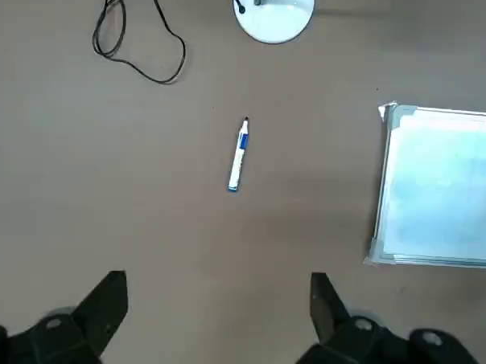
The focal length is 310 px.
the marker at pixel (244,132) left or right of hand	Right
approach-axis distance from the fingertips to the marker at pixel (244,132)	41 centimetres
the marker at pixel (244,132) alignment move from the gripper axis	Right by 1 centimetre / up by 7 centimetres
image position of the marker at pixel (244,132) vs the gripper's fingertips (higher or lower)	Higher
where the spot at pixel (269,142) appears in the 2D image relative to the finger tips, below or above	Above
